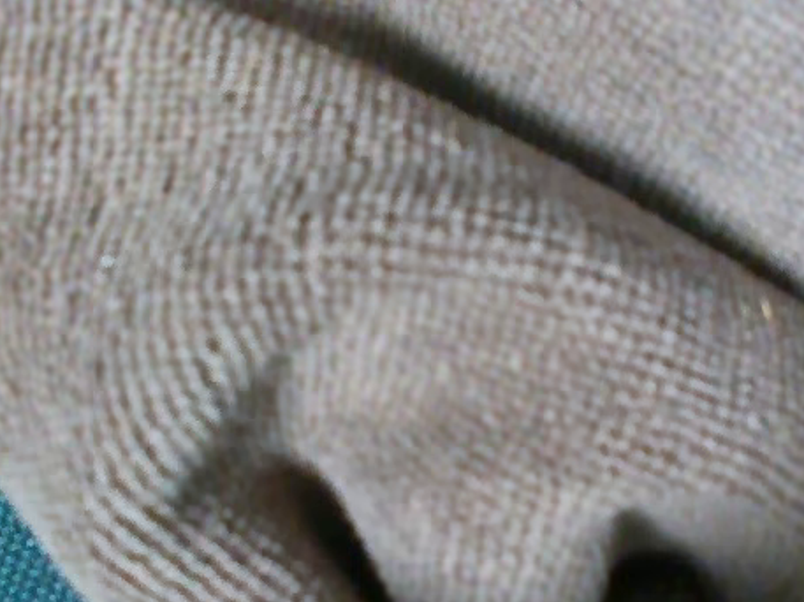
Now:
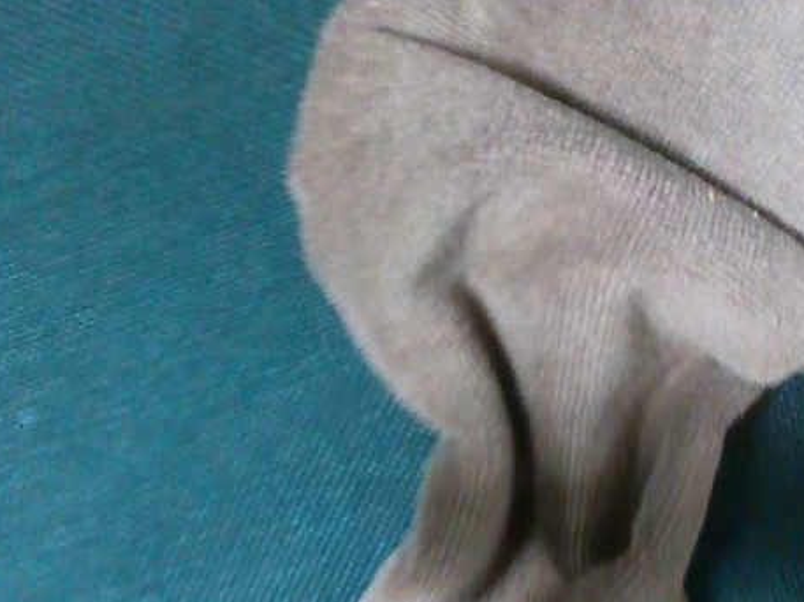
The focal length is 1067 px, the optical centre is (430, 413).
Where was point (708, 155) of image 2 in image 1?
[728, 211]
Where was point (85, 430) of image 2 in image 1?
out of view
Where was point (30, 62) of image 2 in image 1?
out of view
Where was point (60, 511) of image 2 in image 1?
out of view
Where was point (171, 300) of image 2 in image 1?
out of view
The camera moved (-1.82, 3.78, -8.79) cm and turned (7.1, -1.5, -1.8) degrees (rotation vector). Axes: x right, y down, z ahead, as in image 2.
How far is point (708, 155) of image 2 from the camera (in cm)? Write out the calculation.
Match in image 1: (728, 211)
Lens distortion: small
Without the rotation = (728, 211) rotated by (-7.1, 1.5, 1.8) degrees = (758, 354)
Shift in y = 354 − 155 = 199 px
Pixels from centre = 354 − 413 = -59 px
Depth = (focal length × move down − pixels from centre × move ahead) ÷ shift = (1067 × 3.78 − (-59) × (-8.79)) ÷ 199 = (4033.26 − 518.61) ÷ 199 = 3514.65 ÷ 199 = 17.7 cm
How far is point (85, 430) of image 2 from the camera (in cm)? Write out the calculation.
Match in image 1: out of view, so can't triangulate
Estimated depth ≈ 24.7 cm
